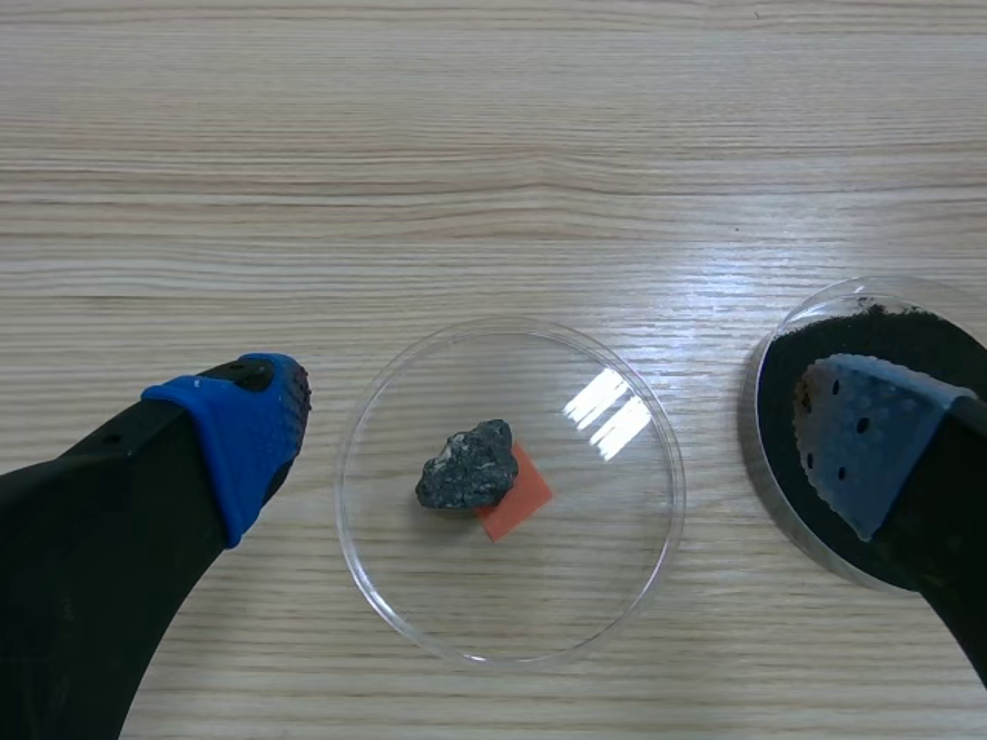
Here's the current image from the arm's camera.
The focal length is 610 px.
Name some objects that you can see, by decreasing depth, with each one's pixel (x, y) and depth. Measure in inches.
- black powder: [916, 339]; 7.4 in
- clear petri dish: [952, 350]; 7.4 in
- orange paper square: [531, 491]; 6.8 in
- clear petri dish: [576, 571]; 6.6 in
- dark gray rock: [477, 467]; 6.3 in

